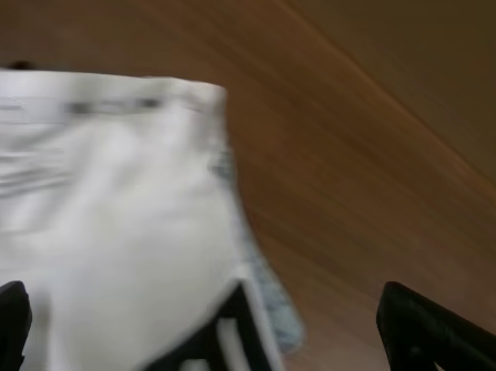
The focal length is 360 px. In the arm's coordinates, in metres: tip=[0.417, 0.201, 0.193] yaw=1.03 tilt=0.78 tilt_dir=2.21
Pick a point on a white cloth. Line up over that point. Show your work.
White cloth: at (12, 189)
Where the gripper would land: (112, 275)
Error right in the image ≈ -0.078 m
Error up in the image ≈ 0.060 m
Image right, in the arm's axes = (cos(yaw), sin(yaw)) = (cos(1.03), sin(1.03)) = (0.515, 0.857)
Image up, in the arm's axes = (-sin(yaw), cos(yaw)) = (-0.857, 0.515)
Move = error right × image right + error up × image up = -0.078 × (0.515, 0.857) + 0.060 × (-0.857, 0.515) = (-0.092, -0.036) m
Goal = tip + move = (0.417, 0.201) + (-0.092, -0.036) = (0.325, 0.165) m
Length of the move = √((-0.092)² + (-0.036)²) = 0.099 m
Lined up already (within 0.02 m)? 0.099 ≥ 0.02, so no
